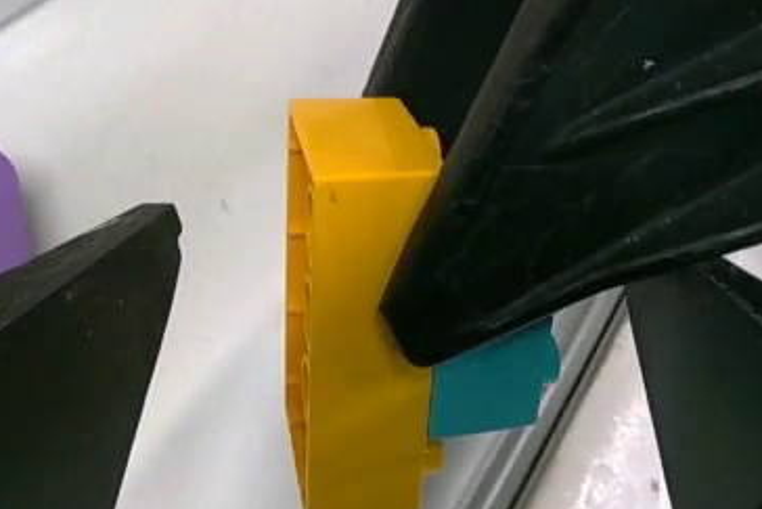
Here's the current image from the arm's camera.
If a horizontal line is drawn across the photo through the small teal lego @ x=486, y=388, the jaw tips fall above it.
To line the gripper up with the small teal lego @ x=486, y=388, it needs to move 1.5 centimeters right.
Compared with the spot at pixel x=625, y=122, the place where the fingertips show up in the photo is lower.
